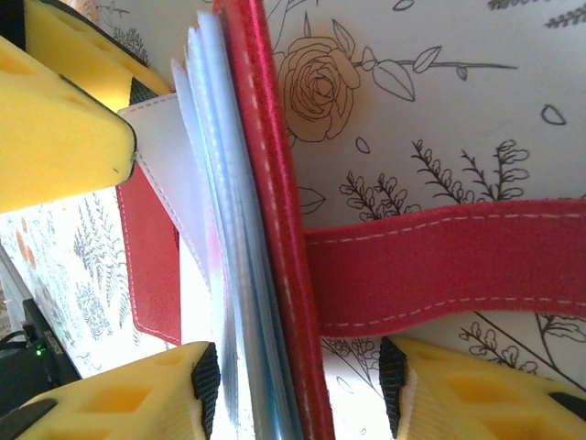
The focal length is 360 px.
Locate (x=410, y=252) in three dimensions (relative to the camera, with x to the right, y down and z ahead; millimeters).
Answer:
(24, 7, 76)

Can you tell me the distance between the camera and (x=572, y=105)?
0.058m

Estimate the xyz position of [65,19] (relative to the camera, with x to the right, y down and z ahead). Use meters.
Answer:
(-0.078, -0.068, 0.120)

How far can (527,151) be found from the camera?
0.208 feet

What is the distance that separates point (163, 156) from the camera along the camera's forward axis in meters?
0.110

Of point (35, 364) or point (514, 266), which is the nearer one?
point (514, 266)

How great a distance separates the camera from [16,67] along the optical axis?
0.077 m

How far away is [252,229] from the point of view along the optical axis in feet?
0.245

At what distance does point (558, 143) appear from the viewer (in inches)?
2.37

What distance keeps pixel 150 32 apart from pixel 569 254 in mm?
150

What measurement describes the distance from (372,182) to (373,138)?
0.010 metres

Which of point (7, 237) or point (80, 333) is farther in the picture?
point (7, 237)

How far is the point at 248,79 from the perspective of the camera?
0.235ft

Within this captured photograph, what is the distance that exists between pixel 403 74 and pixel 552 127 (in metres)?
0.030

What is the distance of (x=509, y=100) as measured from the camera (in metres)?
0.064

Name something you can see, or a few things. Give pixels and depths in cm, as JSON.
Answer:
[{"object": "red strap", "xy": [439, 266], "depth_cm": 7.4}, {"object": "red cover", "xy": [276, 183], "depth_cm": 7.3}]

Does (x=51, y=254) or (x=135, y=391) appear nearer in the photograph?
(x=135, y=391)

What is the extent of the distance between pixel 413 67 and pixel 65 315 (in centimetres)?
39.0
